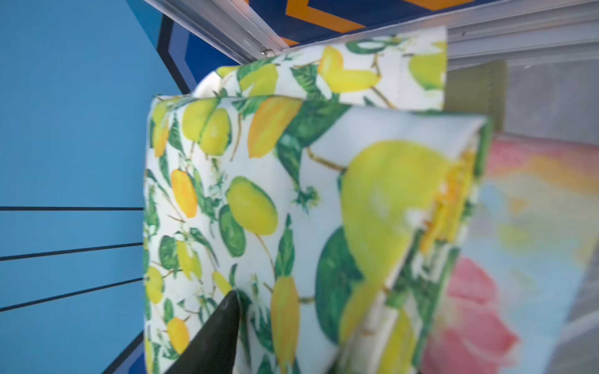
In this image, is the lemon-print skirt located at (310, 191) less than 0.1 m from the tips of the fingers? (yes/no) Yes
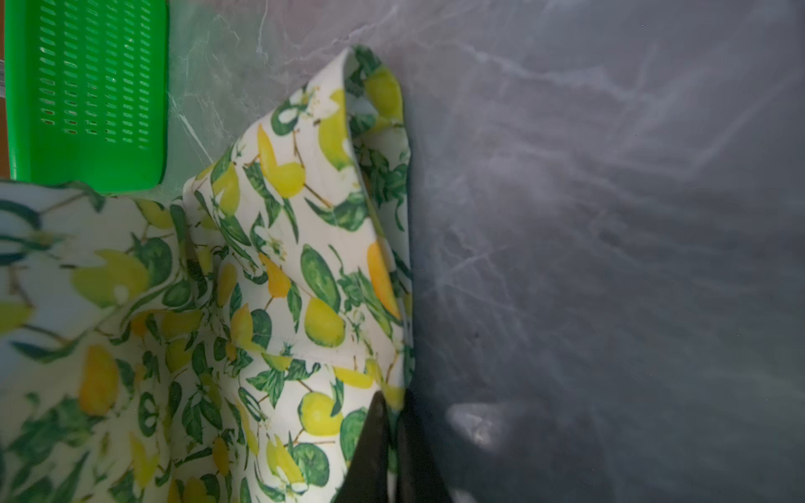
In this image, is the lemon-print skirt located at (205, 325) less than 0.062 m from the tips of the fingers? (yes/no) No
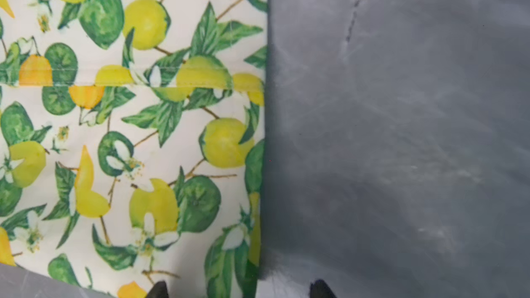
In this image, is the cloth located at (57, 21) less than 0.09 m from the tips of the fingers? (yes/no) No
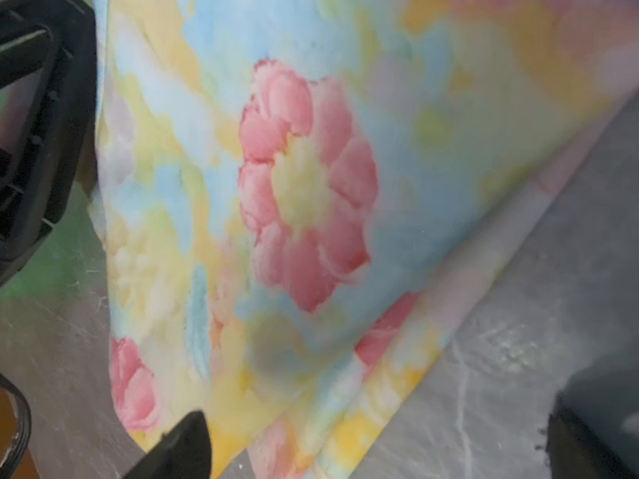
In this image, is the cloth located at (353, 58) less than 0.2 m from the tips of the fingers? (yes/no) Yes
